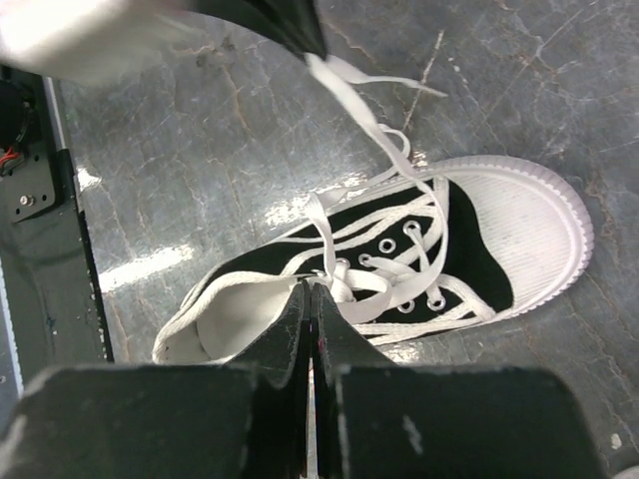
1. Is pixel column 131, row 134 or the shoe at column 519, row 230 the nearer one?
shoe at column 519, row 230
2. Is pixel column 28, row 92 or pixel column 397, row 135 the nearer one?
pixel column 397, row 135
3. Is pixel column 249, row 167 or pixel column 492, row 258 the nearer one?
pixel column 492, row 258
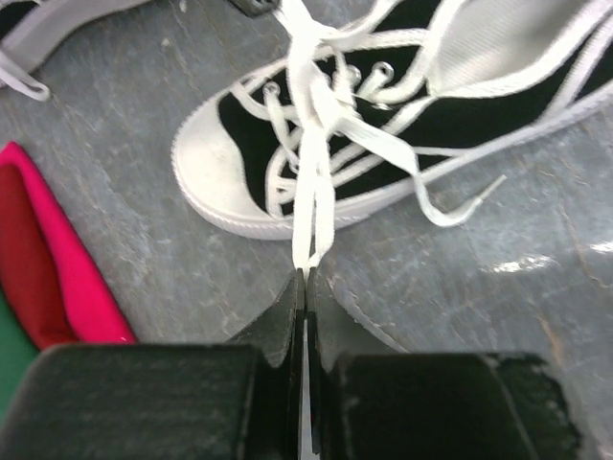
4. Is pixel column 222, row 269 or pixel column 578, row 259 the nearer one?
pixel column 578, row 259
5. Is pixel column 427, row 161 or pixel column 420, row 300 the nearer one?
pixel column 427, row 161
6. Is pixel column 34, row 304 or pixel column 420, row 46 the nearer one?
pixel column 420, row 46
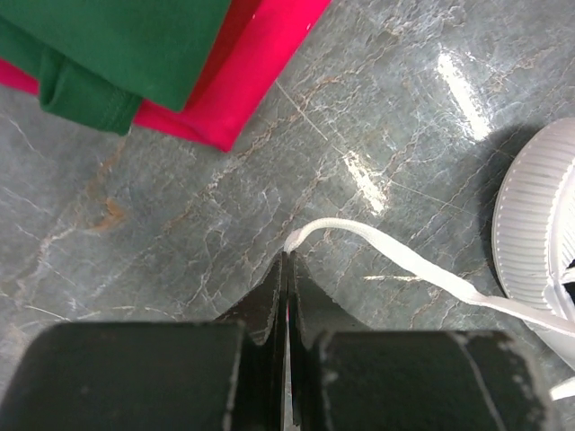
7. Is pixel column 424, row 239 or pixel column 88, row 181 the nearer one?
pixel column 88, row 181
8. Is pixel column 446, row 211 or pixel column 540, row 224 the nearer one?
pixel column 540, row 224
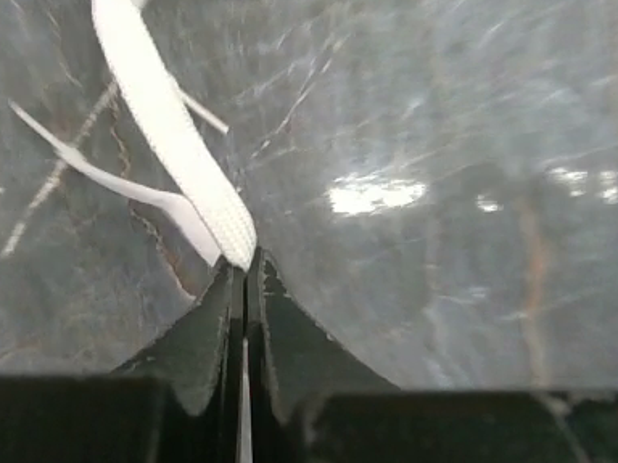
9. Is pixel column 229, row 314 or pixel column 570, row 135 the nearer one?
pixel column 229, row 314
